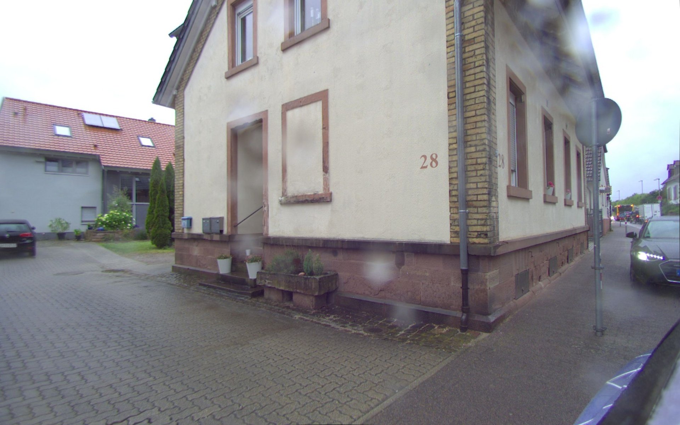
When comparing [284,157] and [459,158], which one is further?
[284,157]

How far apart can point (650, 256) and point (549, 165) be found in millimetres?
2771

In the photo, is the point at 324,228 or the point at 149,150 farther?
the point at 149,150

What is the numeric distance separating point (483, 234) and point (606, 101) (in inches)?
84.2

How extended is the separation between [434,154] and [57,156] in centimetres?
2759

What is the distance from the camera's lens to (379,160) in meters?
5.88

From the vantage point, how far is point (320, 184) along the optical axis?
6761 millimetres

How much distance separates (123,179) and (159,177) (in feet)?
48.8

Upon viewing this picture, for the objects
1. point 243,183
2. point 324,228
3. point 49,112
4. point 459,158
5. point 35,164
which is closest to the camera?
point 459,158

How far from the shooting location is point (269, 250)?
7691mm

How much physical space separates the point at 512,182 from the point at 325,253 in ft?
11.1

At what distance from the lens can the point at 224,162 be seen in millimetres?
8991

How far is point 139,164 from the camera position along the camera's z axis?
25.8 meters

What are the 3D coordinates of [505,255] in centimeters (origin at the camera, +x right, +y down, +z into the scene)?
(251, 67, 521)

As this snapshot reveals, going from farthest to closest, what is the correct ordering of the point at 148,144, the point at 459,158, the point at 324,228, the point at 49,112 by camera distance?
the point at 148,144 → the point at 49,112 → the point at 324,228 → the point at 459,158

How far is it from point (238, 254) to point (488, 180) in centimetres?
632

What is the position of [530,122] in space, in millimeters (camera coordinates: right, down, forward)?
(3711, -1580, 6684)

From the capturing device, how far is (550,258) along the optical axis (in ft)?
24.9

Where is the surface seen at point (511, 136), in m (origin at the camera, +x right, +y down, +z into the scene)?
(3.15, -1.24, 6.29)

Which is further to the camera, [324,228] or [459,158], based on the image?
[324,228]

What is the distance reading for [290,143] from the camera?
733cm

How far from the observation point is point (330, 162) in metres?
6.60

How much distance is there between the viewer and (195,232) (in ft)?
32.5
